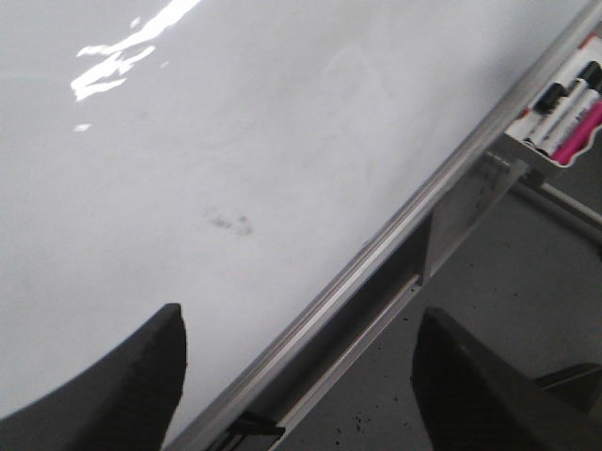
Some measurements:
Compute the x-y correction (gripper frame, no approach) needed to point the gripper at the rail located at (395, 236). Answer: It's 68 millimeters to the right and 59 millimeters down in the gripper's frame.
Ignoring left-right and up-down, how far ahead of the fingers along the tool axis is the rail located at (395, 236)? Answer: It's 193 millimeters.
